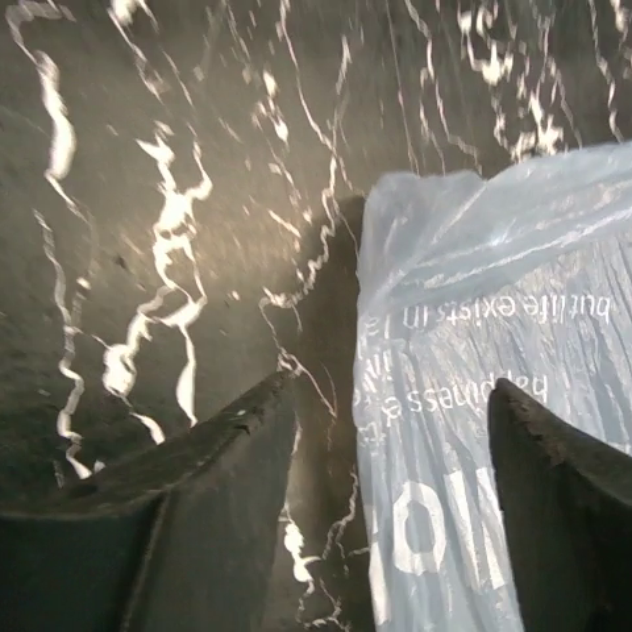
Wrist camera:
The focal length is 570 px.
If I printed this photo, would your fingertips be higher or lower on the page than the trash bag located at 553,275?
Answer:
In the photo, the fingertips appear lower than the trash bag located at 553,275.
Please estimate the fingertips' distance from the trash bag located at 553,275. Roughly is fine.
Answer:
Close to 142 mm.
